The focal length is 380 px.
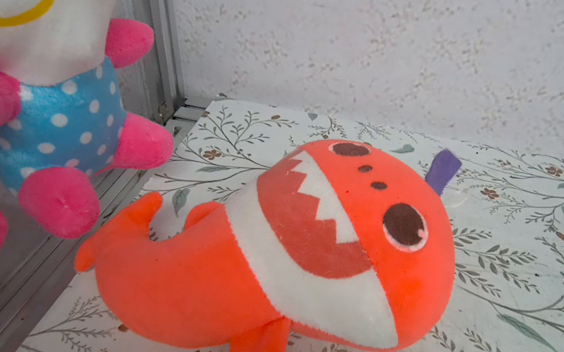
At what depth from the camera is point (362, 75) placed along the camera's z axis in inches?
16.21

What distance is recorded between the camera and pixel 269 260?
0.15m

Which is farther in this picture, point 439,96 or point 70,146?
point 439,96

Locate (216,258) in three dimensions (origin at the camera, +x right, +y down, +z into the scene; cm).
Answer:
(-2.7, 3.3, 16.0)

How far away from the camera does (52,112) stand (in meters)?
0.19

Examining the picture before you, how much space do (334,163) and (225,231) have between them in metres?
0.06

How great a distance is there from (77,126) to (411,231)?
0.17 meters

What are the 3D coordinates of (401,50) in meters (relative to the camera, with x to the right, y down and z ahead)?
(0.118, -0.114, 0.389)

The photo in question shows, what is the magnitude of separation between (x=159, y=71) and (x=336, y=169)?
1.109ft

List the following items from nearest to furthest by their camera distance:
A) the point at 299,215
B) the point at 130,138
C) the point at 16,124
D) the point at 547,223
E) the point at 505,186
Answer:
the point at 299,215 < the point at 16,124 < the point at 130,138 < the point at 547,223 < the point at 505,186

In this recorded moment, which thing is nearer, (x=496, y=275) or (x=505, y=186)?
(x=496, y=275)

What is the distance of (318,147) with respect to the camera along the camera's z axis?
187mm

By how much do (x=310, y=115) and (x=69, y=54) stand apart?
254 mm

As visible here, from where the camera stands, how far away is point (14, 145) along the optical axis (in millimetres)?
195

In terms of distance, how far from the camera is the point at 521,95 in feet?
1.25

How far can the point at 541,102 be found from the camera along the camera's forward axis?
0.38 metres

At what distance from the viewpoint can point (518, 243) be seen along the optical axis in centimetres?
27.0

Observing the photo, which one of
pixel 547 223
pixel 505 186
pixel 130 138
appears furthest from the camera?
pixel 505 186

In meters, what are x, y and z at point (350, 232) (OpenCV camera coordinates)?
(0.027, 0.021, 0.149)

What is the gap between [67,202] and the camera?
0.624 ft

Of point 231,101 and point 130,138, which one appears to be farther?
point 231,101

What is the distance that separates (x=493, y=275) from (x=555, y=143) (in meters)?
0.23
